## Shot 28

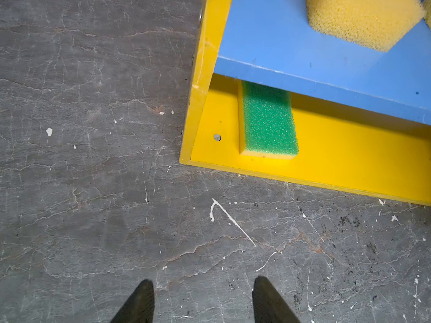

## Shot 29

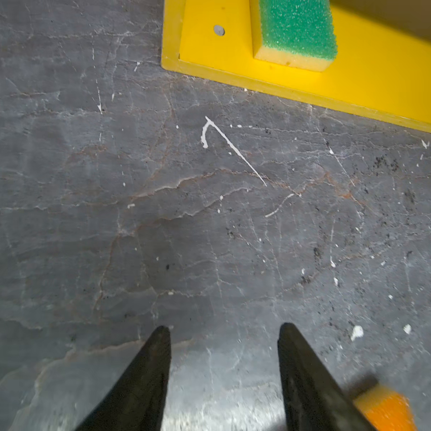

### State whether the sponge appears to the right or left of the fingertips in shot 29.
right

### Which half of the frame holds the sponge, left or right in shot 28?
right

